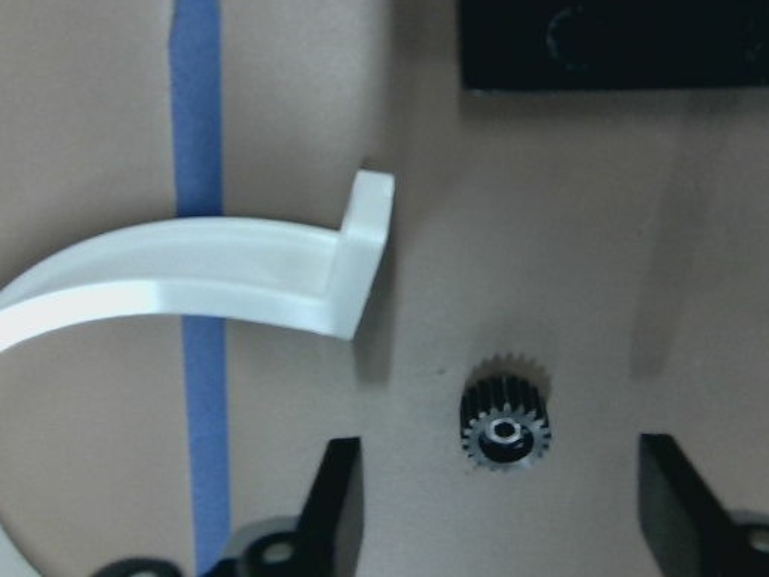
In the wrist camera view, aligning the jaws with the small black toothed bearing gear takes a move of 0.2cm right and 0.7cm up.
